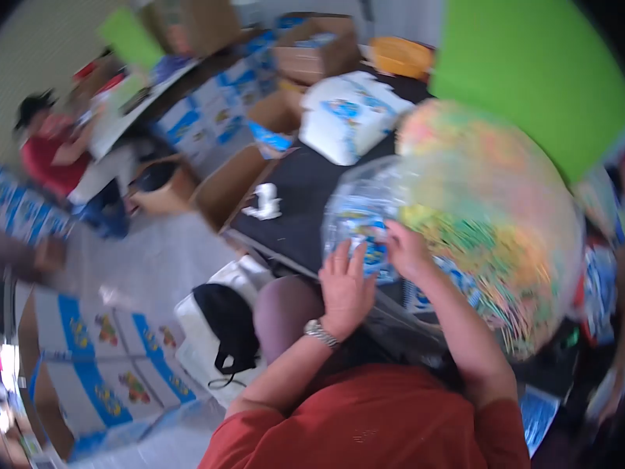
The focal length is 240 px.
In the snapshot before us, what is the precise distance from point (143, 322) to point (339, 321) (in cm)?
85.5

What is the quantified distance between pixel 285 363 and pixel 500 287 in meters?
0.472

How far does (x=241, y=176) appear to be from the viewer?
39.14 inches

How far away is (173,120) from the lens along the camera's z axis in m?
1.162

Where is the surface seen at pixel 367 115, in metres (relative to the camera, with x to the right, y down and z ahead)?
(0.145, -0.306, 0.555)

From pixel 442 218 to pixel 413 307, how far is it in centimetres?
20.0

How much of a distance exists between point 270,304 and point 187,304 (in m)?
0.414

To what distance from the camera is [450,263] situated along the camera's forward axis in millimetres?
433

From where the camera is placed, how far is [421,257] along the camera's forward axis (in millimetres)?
336

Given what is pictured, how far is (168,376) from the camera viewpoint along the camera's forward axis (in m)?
0.631

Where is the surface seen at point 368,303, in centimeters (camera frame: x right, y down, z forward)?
(8.7, 10.6, 35.5)

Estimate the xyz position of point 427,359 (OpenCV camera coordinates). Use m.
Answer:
(0.254, 0.264, 0.423)

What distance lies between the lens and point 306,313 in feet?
1.374

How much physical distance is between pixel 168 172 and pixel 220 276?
73.3 centimetres

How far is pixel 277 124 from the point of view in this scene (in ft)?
3.407

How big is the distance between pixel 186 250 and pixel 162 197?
1.118ft

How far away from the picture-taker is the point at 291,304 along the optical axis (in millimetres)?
413

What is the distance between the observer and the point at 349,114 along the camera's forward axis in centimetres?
55.8
